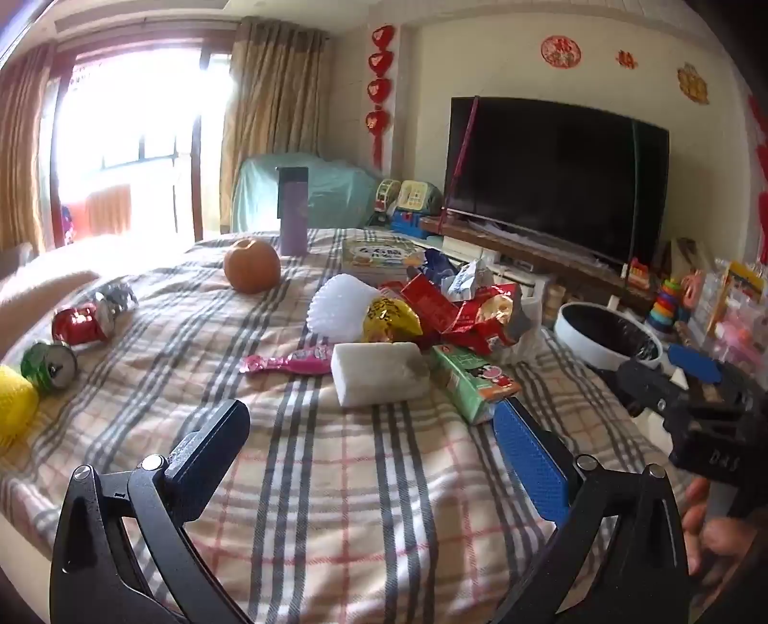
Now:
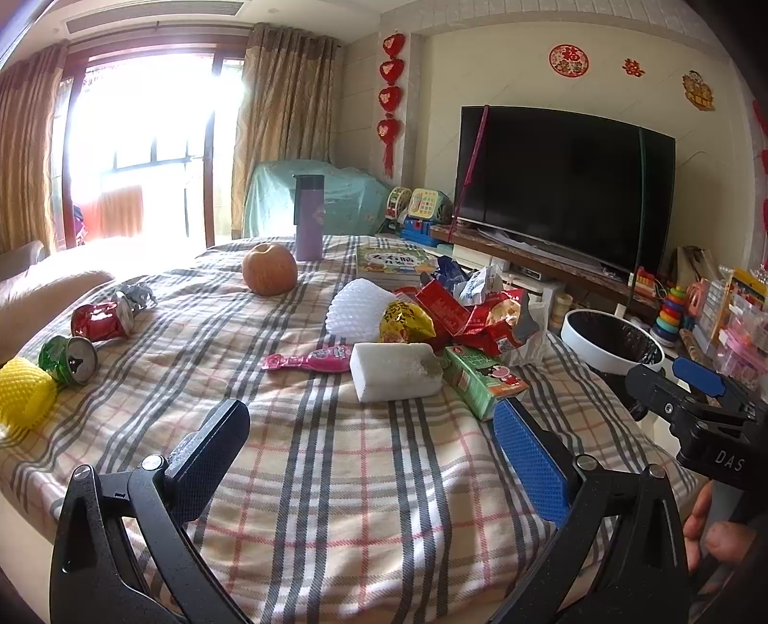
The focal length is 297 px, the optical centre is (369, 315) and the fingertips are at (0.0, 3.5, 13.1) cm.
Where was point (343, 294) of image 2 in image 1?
[324, 291]
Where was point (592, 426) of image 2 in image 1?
[588, 428]
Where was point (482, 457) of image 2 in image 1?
[471, 466]
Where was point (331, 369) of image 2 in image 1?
[312, 371]
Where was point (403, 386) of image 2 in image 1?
[387, 388]
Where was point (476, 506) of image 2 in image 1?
[464, 520]
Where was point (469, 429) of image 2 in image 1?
[457, 436]
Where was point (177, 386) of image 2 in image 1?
[155, 391]
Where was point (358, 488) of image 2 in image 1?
[339, 501]
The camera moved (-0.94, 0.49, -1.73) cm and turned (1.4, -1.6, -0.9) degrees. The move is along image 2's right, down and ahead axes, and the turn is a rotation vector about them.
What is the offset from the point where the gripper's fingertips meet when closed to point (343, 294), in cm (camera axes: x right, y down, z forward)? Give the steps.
In image 1: (324, 291)
Lens distortion: small
With the camera's turn undone = (324, 291) rotated by (-1.4, 1.6, 0.9) degrees = (333, 298)
Parallax in x = 333 - 343 = -10 px
Pixels from centre = 333 - 369 = -36 px
Depth = (focal length * move right - pixels from centre * move ahead) / parallax = (297 * (-0.94) - (-36) * (-1.73)) / (-10) = (-279.18 - 62.28) / (-10) = -341.46 / (-10) = 34.1 cm
Right of the camera = (x - centre x) * depth / focal length = (343 - 369) * 34.1 / 297 = -3.0 cm
Down from the camera = (y - centre y) * depth / focal length = (294 - 315) * 34.1 / 297 = -2.4 cm
Offset = (right, down, depth) - fingertips = (-3.0, -2.4, 34.1) - (0.0, 3.5, 13.1) = (-3.0, -5.9, 21.0) cm
Is that point where the fingertips would close? no
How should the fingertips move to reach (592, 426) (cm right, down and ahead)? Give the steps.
In image 1: (588, 428)
Lens distortion: significant, but it mostly cancels in the depth
With the camera's turn undone = (588, 428) rotated by (-1.4, 1.6, 0.9) degrees = (601, 443)
Parallax in y = 443 - 426 = 17 px
Pixels from centre = 443 - 315 = 128 px
Depth = (focal length * move down - pixels from centre * move ahead) / parallax = (297 * 0.49 - 128 * (-1.73)) / 17 = (145.53 - (-221.44)) / 17 = 366.97 / 17 = 21.6 cm
Right of the camera ≈ 22.0 cm
Down from the camera ≈ 10.9 cm
Offset = (right, down, depth) - fingertips = (22.0, 10.9, 21.6) - (0.0, 3.5, 13.1) = (22.0, 7.4, 8.5) cm
Is that point where the fingertips would close? no
